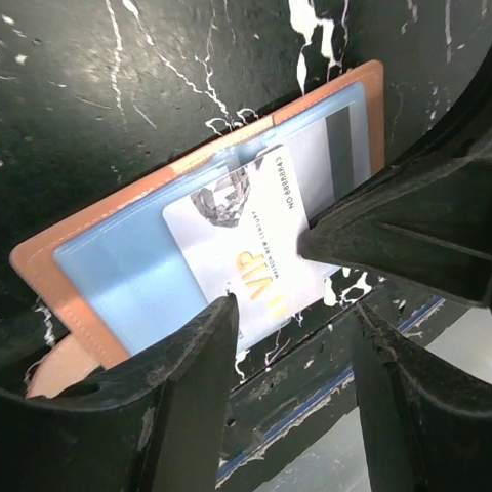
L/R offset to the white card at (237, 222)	left: 2 cm
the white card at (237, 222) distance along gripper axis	4 cm
